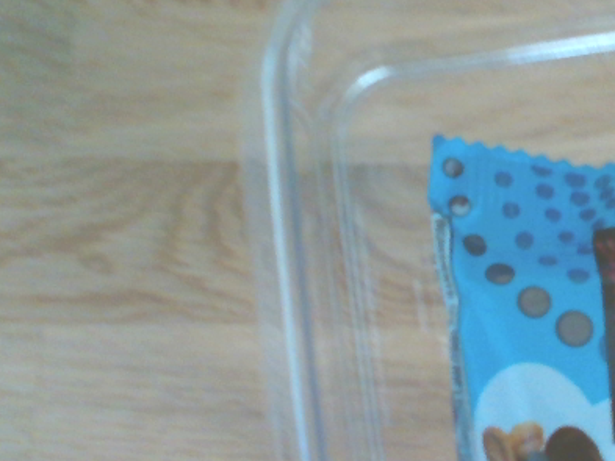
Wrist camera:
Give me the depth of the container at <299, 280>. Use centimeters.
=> ~28.2 cm
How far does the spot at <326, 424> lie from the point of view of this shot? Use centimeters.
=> ~27.7 cm
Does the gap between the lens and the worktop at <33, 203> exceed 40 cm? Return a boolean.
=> false
